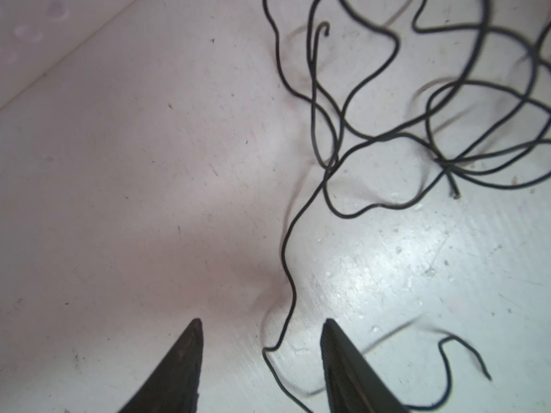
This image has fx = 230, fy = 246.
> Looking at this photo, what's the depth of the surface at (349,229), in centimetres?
Depth: 11.9 centimetres.
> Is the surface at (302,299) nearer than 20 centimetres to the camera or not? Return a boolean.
true
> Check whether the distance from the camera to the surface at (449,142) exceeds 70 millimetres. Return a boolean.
true
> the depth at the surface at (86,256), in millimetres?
Looks like 121 millimetres.
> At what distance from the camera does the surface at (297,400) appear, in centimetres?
It's 12.9 centimetres away.
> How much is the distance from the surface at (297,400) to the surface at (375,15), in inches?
7.3 inches
